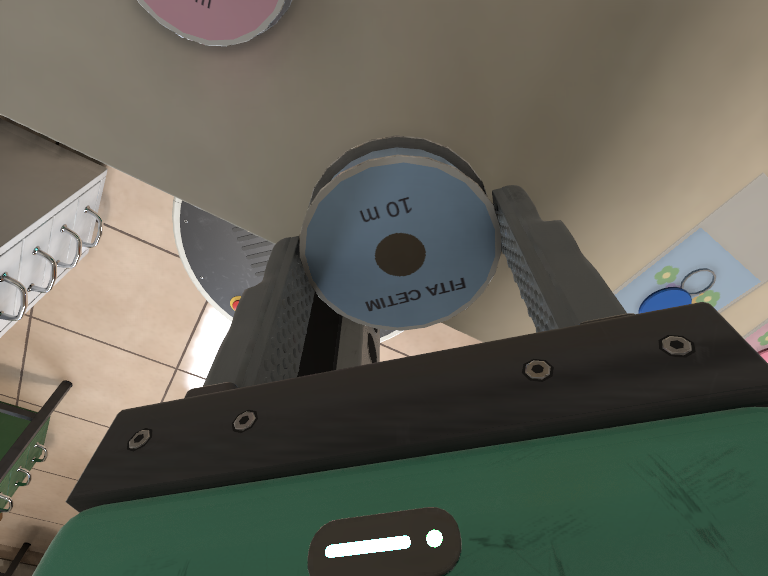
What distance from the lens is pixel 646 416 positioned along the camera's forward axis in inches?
2.39

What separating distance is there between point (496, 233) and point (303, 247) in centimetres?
6.6

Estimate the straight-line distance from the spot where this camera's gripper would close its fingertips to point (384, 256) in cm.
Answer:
1.4

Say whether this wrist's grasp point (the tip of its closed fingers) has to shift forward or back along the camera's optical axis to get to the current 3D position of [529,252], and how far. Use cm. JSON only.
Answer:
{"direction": "back", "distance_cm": 4.6}

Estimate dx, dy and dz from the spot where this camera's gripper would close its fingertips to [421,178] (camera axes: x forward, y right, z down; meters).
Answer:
(-0.027, 0.006, -0.015)

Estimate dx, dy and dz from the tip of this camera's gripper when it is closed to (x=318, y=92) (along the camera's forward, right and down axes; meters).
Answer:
(0.050, -0.037, -0.075)

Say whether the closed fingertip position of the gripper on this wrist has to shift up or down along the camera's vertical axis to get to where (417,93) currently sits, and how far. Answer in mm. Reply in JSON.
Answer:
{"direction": "up", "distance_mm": 75}

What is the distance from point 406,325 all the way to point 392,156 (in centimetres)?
6.7

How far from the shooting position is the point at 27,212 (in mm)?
864

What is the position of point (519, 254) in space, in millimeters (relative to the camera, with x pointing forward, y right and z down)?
(124, 38, -9)

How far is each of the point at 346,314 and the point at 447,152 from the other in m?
0.069

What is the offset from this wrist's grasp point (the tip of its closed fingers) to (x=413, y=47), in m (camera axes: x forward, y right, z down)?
(0.038, 0.008, -0.091)

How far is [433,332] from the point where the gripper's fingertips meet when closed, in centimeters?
125.3

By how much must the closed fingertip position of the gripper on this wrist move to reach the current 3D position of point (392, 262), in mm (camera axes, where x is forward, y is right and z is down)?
(-9, -3, 10)

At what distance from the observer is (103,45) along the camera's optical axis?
20.2cm

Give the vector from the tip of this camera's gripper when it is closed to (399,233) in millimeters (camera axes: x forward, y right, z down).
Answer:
(-15, 0, 1)

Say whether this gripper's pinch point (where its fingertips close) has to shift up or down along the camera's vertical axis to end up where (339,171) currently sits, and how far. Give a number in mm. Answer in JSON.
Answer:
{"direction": "up", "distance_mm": 22}

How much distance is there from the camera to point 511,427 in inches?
2.50

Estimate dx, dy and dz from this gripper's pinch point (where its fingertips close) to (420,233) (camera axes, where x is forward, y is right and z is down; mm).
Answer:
(-15, 7, 1)

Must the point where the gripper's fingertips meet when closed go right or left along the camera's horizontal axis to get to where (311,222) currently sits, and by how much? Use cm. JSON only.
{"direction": "left", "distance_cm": 2.9}
